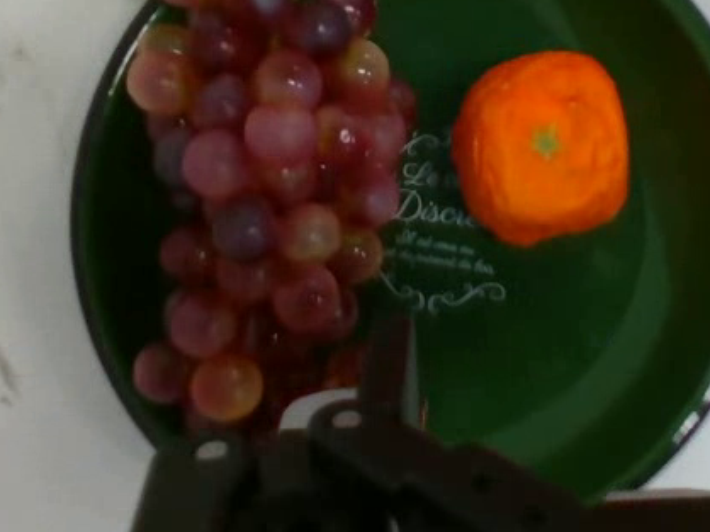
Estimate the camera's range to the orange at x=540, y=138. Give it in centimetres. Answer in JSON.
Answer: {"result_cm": 31.0}
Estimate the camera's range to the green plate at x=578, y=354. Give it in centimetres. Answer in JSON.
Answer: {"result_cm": 34.9}
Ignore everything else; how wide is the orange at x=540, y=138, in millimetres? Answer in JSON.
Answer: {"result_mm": 54}
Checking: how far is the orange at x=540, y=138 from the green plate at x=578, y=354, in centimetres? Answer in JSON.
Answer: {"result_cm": 8.2}
